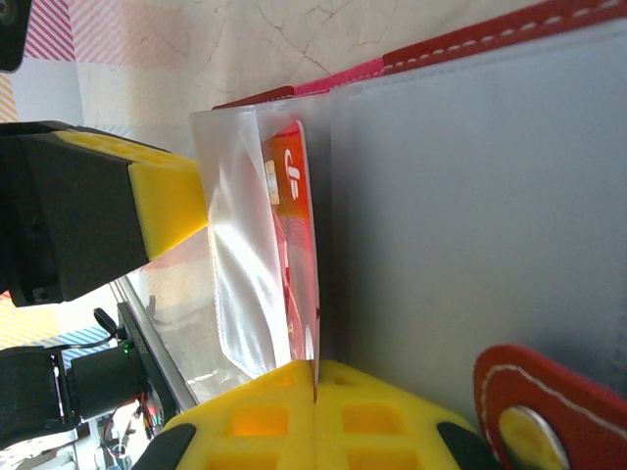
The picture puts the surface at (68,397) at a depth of 35 centimetres.
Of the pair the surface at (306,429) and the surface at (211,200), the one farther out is the surface at (211,200).
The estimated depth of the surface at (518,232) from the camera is 6 centimetres.
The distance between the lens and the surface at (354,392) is 7 centimetres.
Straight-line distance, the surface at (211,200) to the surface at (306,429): 9 centimetres.
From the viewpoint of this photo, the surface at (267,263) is 12 centimetres away.
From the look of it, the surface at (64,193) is 13 centimetres from the camera.
